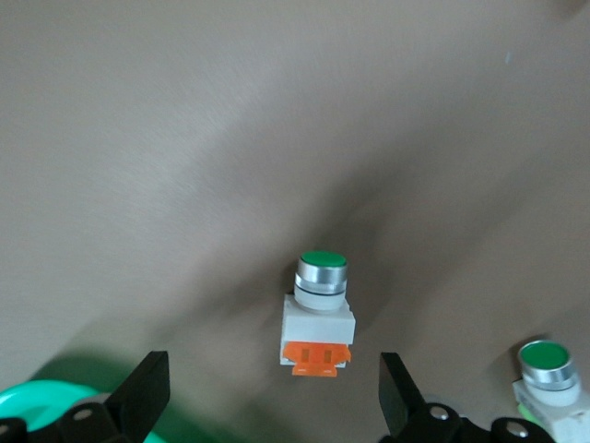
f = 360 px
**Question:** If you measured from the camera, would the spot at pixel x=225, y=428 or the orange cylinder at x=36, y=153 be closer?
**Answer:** This photo doesn't show any orange cylinder.

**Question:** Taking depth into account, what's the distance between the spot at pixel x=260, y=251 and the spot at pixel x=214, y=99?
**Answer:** about 8.4cm

